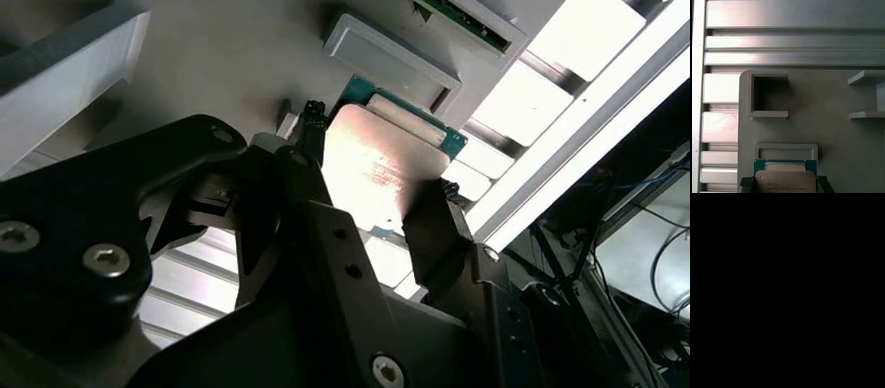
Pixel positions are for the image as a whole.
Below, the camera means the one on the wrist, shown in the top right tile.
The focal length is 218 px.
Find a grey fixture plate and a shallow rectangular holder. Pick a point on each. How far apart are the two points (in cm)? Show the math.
Grey fixture plate: at (827, 131), depth ≈ 21.0 cm
Shallow rectangular holder: at (785, 151), depth ≈ 19.8 cm
Offset in the image plane ≈ 4.4 cm
Depth offset = 21.0 - 19.8 = 1.2 cm
Total distance = sqrt(offset in the image plane^2 + depth offset^2) = sqrt(4.4^2 + 1.2^2) = 4.6 cm
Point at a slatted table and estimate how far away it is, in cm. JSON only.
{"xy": [816, 13], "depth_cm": 22.7}
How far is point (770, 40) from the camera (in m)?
0.227
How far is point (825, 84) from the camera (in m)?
0.214
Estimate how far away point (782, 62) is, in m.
0.224
